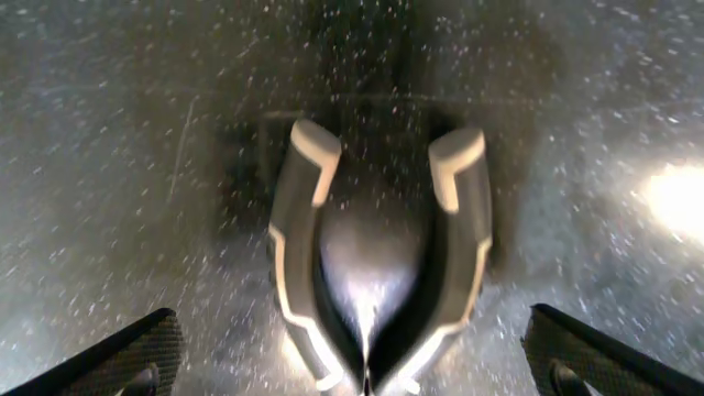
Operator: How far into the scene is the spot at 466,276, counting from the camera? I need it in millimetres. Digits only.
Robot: 90
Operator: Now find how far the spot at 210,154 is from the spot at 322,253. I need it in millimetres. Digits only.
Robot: 42
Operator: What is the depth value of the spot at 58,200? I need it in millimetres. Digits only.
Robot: 100
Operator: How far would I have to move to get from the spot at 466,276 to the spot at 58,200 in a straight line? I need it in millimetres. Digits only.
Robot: 114
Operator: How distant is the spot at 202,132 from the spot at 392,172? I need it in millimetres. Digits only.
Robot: 50
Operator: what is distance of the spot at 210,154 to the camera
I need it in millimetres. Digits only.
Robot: 94
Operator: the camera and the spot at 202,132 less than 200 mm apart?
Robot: Yes
